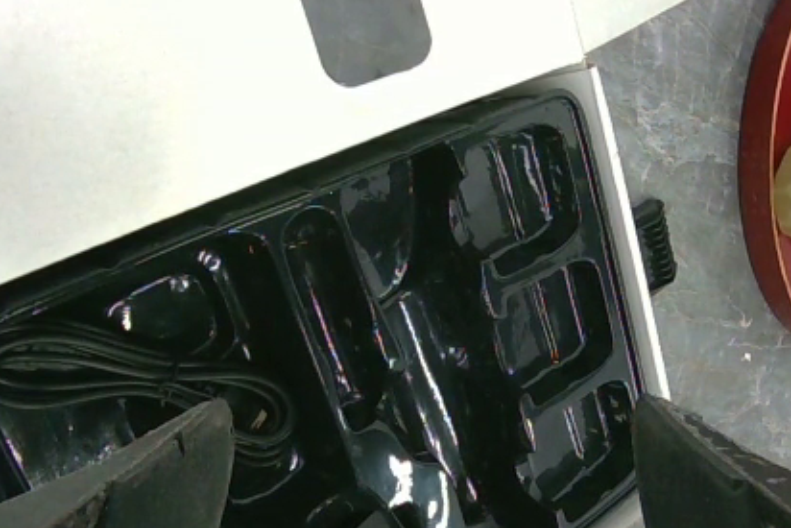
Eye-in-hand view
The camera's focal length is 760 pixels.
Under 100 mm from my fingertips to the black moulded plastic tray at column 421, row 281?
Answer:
No
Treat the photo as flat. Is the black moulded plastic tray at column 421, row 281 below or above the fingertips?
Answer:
Above
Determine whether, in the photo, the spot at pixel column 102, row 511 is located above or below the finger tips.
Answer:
Below
